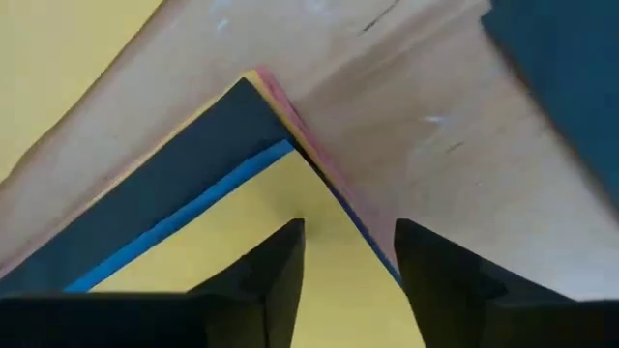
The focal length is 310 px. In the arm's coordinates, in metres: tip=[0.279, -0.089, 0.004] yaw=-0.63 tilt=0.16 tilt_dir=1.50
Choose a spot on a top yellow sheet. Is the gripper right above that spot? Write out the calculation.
Top yellow sheet: at (319, 193)
Where the gripper would land: (341, 224)
Offset right in the image ≈ -0.007 m
Offset up in the image ≈ 0.012 m
Image right, in the arm's axes = (cos(yaw), sin(yaw)) = (cos(-0.63), sin(-0.63)) = (0.808, -0.589)
Image up, in the arm's axes = (-sin(yaw), cos(yaw)) = (0.589, 0.808)
Move = offset right × image right + offset up × image up = -0.007 × (0.808, -0.589) + 0.012 × (0.589, 0.808) = (0.001, 0.014) m
Target = tip + move = (0.279, -0.089) + (0.001, 0.014) = (0.280, -0.075) m
Length of the move = √(0.001² + 0.014²) = 0.014 m
Lined up (within 0.02 m)? 0.014 < 0.02, so yes
